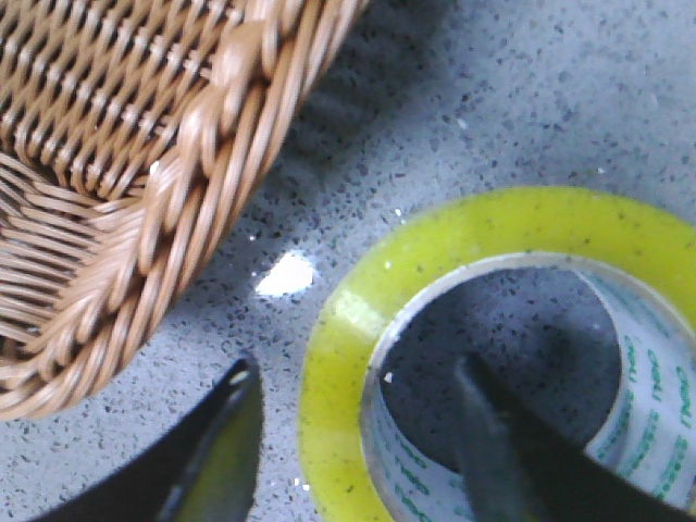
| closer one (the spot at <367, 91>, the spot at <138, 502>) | The spot at <138, 502> |
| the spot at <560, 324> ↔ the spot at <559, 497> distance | 0.110 metres |
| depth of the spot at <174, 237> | 0.109 metres |
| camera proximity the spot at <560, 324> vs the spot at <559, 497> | The spot at <559, 497> |
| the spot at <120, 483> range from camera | 0.072 metres |
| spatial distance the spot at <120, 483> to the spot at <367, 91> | 0.130 metres |
